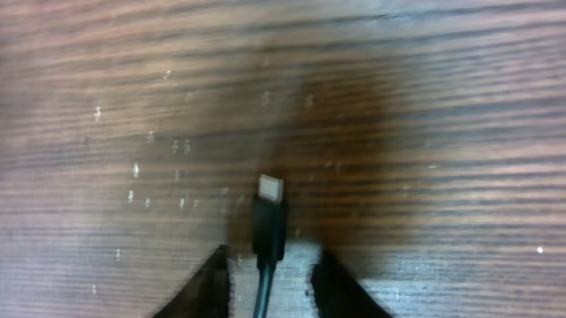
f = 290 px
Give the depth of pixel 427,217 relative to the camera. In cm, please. It's 8.8 centimeters away.
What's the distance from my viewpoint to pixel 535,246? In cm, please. 8.4 centimeters, roughly.
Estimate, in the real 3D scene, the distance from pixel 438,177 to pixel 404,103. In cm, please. ~2.4 centimeters
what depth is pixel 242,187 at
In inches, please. Looks like 3.8 inches.
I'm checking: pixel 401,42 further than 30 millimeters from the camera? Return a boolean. True
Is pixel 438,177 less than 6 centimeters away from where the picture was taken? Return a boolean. False
